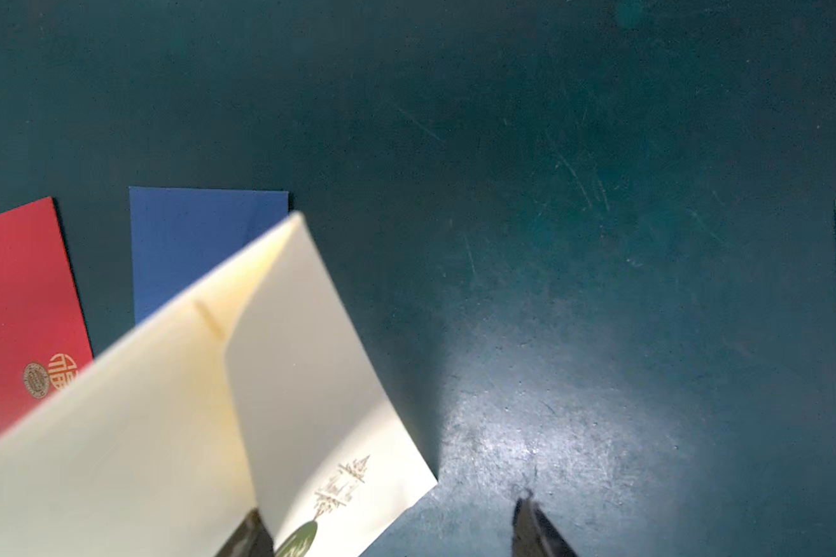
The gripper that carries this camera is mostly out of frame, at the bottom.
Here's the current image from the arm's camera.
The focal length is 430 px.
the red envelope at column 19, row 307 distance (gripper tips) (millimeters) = 340
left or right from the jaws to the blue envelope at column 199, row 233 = left
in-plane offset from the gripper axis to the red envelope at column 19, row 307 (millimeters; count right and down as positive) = (-265, 59)
